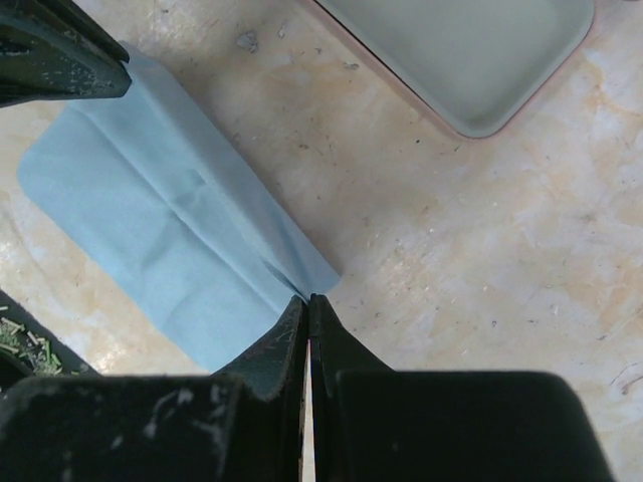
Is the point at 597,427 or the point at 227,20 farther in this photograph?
the point at 597,427

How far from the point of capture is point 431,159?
16.7 cm

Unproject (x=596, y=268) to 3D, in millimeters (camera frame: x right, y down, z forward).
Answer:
(123, 11, 174)

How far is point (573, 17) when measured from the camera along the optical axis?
0.505ft

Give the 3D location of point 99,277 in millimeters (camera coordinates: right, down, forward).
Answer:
(-104, 16, 184)

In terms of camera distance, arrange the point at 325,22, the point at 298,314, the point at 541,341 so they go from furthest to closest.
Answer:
the point at 541,341 > the point at 325,22 > the point at 298,314

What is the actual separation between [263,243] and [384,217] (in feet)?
0.177

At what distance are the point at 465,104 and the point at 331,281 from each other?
0.094m

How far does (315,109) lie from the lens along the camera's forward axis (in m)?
0.165

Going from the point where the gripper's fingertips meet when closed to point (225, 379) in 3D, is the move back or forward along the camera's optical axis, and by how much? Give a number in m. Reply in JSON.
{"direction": "back", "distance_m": 0.115}

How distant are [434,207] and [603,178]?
7.2cm

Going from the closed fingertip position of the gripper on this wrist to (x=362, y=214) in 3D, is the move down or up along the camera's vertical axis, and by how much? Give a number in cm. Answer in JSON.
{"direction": "up", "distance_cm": 3.3}

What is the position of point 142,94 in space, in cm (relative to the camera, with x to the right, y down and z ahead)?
(-7.1, -5.9, 15.5)

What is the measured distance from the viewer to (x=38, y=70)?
10.9 centimetres

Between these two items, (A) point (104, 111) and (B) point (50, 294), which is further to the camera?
(B) point (50, 294)

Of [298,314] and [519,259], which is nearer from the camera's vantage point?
[298,314]

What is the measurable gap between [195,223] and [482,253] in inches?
5.06

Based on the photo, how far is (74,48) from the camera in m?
0.106

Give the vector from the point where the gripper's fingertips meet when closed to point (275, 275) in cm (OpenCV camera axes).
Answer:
(-1.5, -0.7, 1.7)

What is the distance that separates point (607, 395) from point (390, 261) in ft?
0.409

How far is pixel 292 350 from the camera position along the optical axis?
8.8 centimetres

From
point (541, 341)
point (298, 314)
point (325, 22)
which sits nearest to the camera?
point (298, 314)

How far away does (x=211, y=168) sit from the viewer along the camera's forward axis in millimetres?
160

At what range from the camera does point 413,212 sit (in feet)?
0.565

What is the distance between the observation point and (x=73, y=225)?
0.587 feet

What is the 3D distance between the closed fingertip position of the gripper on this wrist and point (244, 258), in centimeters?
4.3
